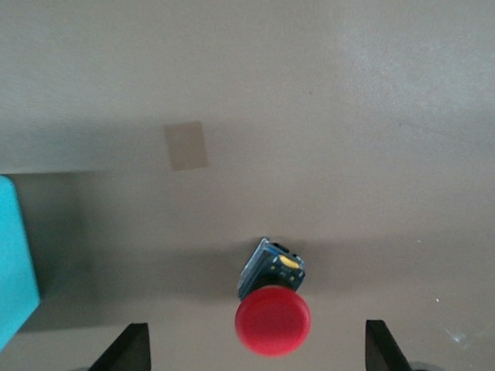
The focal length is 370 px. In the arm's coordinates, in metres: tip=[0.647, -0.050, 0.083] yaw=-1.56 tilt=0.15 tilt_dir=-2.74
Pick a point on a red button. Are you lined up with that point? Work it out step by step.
Red button: at (273, 311)
Going straight down, the gripper lands at: (259, 310)
Offset right in the image ≈ 0.007 m
Offset up in the image ≈ 0.000 m
Image right, in the arm's axes = (cos(yaw), sin(yaw)) = (cos(-1.56), sin(-1.56)) = (0.011, -1.000)
Image up, in the arm's axes = (-sin(yaw), cos(yaw)) = (1.000, 0.011)
Move = offset right * image right + offset up * image up = 0.007 * (0.011, -1.000) + 0.000 * (1.000, 0.011) = (0.000, -0.007) m
Goal = tip + move = (0.647, -0.050) + (0.000, -0.007) = (0.647, -0.057) m
Distance to move = sqrt(0.000^2 + (-0.007)^2) = 0.007 m
Lined up (within 0.02 m)? 0.007 < 0.02, so yes
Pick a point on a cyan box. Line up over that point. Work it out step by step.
Cyan box: at (3, 263)
Going straight down, the gripper lands at: (259, 310)
Offset right in the image ≈ -0.150 m
Offset up in the image ≈ 0.012 m
Image right, in the arm's axes = (cos(yaw), sin(yaw)) = (cos(-1.56), sin(-1.56)) = (0.011, -1.000)
Image up, in the arm's axes = (-sin(yaw), cos(yaw)) = (1.000, 0.011)
Move = offset right * image right + offset up * image up = -0.150 * (0.011, -1.000) + 0.012 * (1.000, 0.011) = (0.010, 0.150) m
Goal = tip + move = (0.647, -0.050) + (0.010, 0.150) = (0.657, 0.100) m
Distance to move = sqrt(0.010^2 + 0.150^2) = 0.150 m
Lined up before the move (within 0.02 m)? 0.150 >= 0.02, so no
